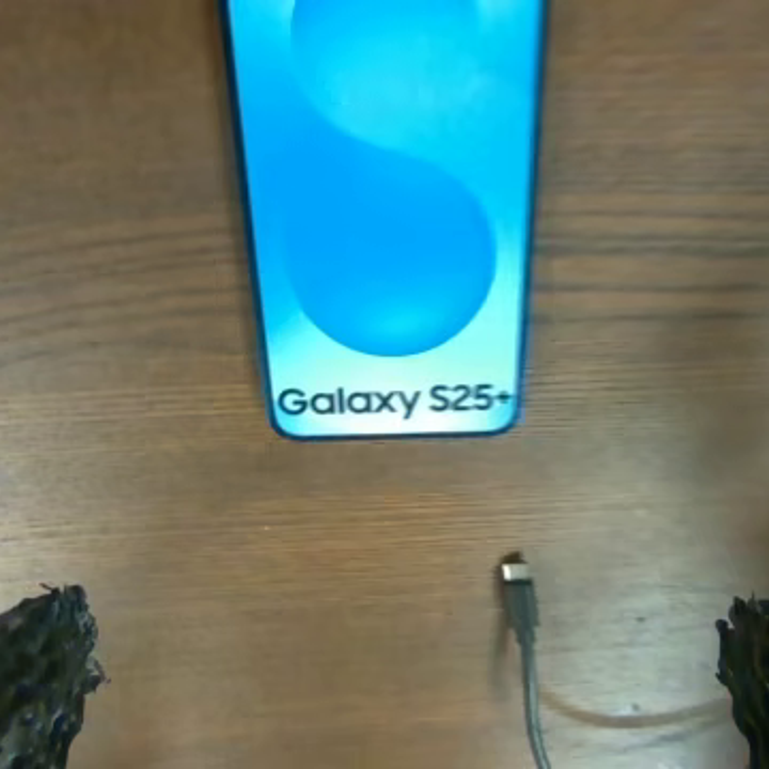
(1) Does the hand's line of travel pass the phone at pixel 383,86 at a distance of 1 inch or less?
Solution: No
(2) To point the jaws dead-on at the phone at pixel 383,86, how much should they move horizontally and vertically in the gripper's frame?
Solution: Move the gripper 0.8 centimetres left and 6.4 centimetres up.
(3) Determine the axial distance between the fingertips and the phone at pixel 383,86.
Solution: Around 11.0 centimetres forward.
